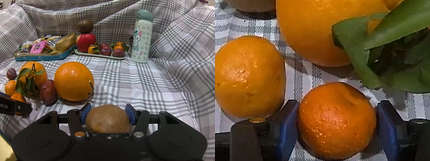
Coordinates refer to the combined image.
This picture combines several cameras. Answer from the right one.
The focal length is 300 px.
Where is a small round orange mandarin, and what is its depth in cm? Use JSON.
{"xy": [336, 120], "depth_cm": 12.7}
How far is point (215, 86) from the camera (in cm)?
13.7
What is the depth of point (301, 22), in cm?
14.4
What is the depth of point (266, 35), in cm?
19.3
